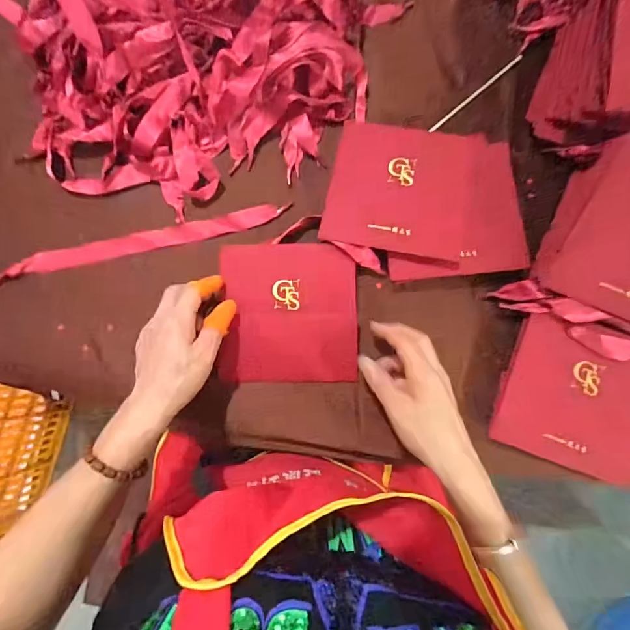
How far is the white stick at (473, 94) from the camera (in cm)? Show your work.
Edges: (429, 132), (523, 55)
Actual span ≈ 13.6 cm
Apparent span = √((523 - 429)² + (132 - 55)²) = 122 px
Focal length ≈ 380 px
Distance = focal length × actual span / apparent span = 380 × 13.6 / 122 = 42.4 cm
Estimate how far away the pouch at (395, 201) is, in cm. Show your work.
Edges: (331, 180), (465, 201)
Actual span ≈ 13.9 cm
Apparent span = √((465 - 331)² + (201 - 180)²) = 136 px
Distance = focal length × actual span / apparent span = 380 × 13.9 / 136 = 38.8 cm
